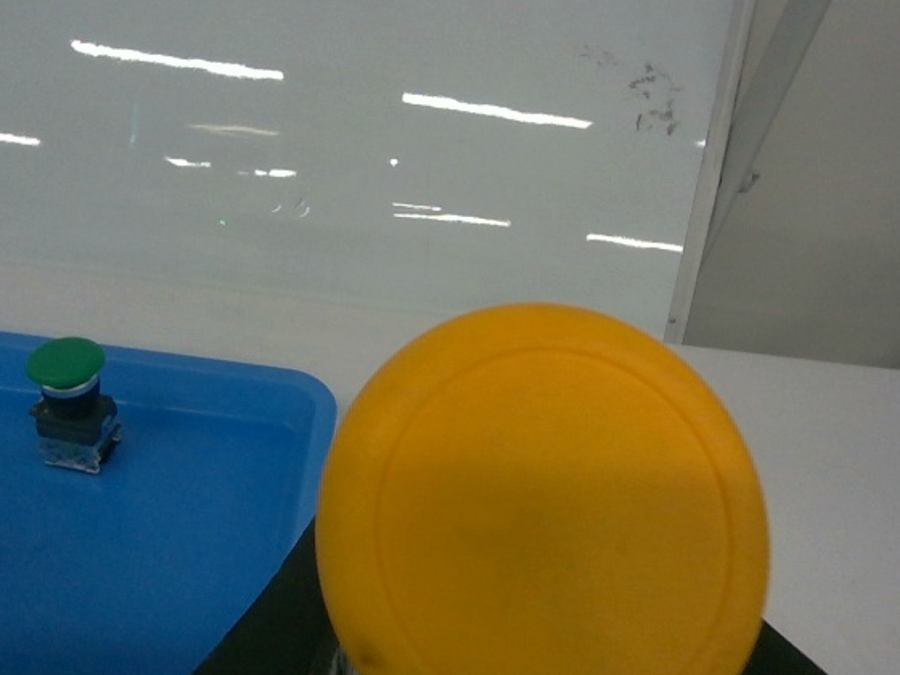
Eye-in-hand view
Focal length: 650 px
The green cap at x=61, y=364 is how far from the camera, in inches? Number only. 13.4
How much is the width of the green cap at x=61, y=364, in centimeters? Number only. 3.7
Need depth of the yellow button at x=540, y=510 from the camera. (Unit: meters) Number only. 0.064
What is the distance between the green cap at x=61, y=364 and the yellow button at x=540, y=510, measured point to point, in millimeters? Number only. 342
